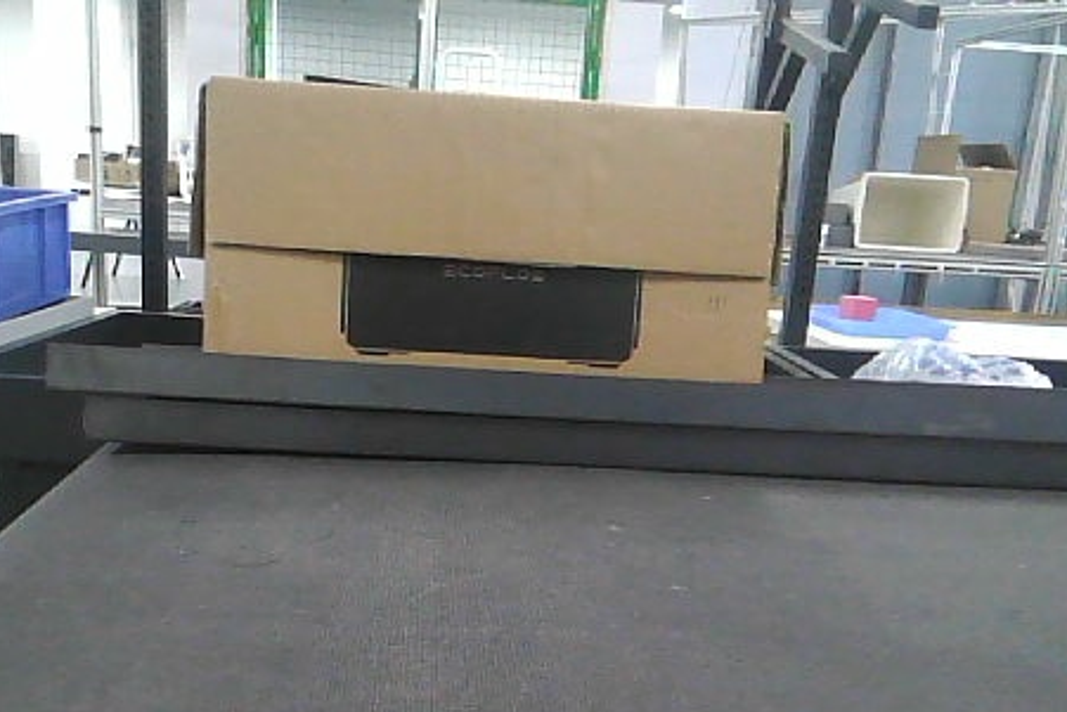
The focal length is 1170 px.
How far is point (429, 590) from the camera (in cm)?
66.0
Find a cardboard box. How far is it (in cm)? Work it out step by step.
Location: (401, 225)
Edges: (205, 214), (774, 250)
Apparent span = √((774 - 205)² + (250 - 214)²) = 570 px
Real span ≈ 45.3 cm
Depth = focal length × real span / apparent span = 1170 × 45.3 / 570 = 93.0 cm
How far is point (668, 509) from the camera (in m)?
0.846
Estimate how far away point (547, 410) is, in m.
0.926
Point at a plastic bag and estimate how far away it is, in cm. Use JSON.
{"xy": [921, 360], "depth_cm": 168.5}
